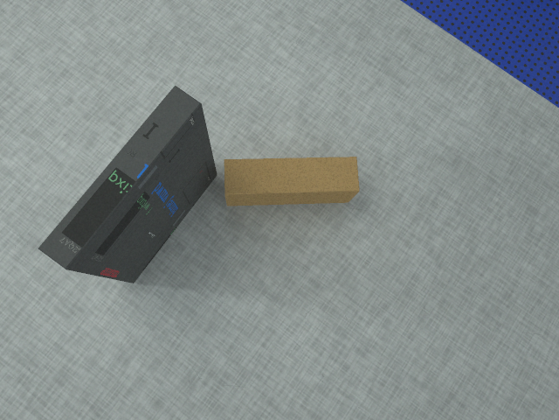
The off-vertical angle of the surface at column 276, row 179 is 90°.
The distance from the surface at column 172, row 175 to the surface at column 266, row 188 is 111 mm.
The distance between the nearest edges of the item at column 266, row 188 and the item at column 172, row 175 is 10 mm.
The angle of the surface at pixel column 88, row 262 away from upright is 0°.
